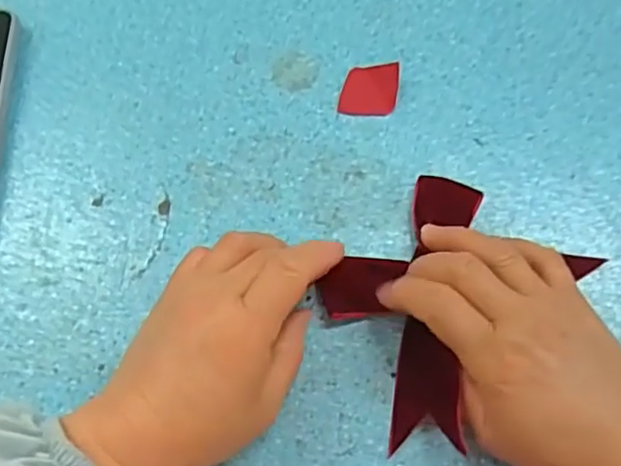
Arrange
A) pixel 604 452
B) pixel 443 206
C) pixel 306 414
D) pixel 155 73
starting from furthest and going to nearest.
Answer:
pixel 155 73, pixel 443 206, pixel 306 414, pixel 604 452

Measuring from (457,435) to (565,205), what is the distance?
0.498 ft

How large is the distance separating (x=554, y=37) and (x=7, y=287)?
1.190 ft

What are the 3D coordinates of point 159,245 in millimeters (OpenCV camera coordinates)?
(-85, 7, 349)

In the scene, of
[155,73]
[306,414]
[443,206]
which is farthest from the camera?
[155,73]

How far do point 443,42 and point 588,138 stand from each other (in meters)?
0.108

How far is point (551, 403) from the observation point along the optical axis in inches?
10.43

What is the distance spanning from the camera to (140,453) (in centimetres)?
26.0

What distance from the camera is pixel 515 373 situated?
268mm

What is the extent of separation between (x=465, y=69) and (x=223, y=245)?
0.650 ft

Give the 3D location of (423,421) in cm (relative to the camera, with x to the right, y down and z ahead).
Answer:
(5.7, 9.5, 31.2)

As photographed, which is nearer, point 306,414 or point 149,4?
point 306,414

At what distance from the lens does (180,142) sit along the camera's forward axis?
37.3cm

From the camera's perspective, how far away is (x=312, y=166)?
1.207 ft

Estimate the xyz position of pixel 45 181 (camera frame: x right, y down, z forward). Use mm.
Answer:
(-154, -30, 363)

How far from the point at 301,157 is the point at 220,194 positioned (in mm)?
52

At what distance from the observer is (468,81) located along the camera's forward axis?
1.280 feet

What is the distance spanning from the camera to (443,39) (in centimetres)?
40.2

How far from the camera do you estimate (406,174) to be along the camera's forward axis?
1.198 feet

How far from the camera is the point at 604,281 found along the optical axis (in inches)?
13.45

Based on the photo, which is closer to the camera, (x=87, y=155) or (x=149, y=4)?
(x=87, y=155)

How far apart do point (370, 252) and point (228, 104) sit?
0.127m

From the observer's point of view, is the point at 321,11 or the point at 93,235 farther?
the point at 321,11
